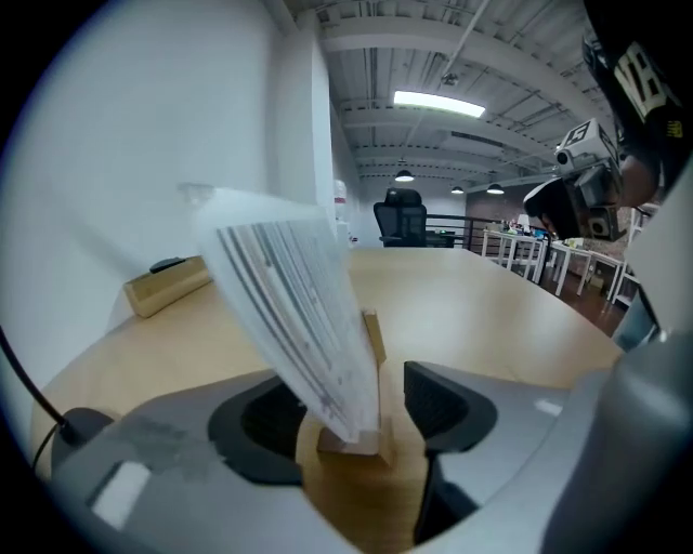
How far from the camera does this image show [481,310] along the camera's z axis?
212 millimetres

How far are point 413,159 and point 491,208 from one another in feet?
7.975

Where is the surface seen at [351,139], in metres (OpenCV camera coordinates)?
(0.017, -3.219, 3.038)

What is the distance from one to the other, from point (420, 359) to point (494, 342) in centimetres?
9.9

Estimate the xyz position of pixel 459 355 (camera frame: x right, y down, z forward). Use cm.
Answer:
(11.3, 7.8, 14.4)

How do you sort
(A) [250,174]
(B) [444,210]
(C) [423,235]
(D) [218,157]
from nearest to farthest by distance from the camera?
(D) [218,157], (A) [250,174], (C) [423,235], (B) [444,210]

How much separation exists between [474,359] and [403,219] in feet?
4.482

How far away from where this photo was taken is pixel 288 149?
32.66 inches

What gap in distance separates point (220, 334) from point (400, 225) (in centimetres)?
140.1

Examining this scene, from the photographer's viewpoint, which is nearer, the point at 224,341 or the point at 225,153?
the point at 224,341

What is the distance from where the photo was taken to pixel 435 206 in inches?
165.61

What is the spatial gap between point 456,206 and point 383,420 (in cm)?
553.1

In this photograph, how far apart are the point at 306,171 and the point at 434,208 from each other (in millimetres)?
4553

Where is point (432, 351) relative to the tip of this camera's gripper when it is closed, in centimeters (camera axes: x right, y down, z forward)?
(7.9, 2.2, 4.5)

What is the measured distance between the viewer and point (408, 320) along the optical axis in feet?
0.689

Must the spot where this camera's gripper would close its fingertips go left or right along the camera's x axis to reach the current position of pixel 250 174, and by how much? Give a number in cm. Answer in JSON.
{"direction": "left", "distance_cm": 50.0}

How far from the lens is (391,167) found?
393.9cm

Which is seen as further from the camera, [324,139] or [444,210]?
[444,210]

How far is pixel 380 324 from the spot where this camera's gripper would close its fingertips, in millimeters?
103

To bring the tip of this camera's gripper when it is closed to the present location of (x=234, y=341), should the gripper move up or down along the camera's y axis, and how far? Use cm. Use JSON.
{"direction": "down", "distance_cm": 2.6}

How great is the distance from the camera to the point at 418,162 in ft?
12.354

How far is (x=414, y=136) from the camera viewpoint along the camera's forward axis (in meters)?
2.819

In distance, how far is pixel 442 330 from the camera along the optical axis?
18.4cm

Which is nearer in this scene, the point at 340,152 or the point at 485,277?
the point at 485,277

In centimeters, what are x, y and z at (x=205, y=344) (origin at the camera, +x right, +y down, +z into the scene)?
(-19.4, 8.6, 16.8)

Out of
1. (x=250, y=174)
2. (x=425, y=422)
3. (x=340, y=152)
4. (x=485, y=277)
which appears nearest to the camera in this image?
(x=425, y=422)

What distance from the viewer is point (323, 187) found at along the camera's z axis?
1051mm
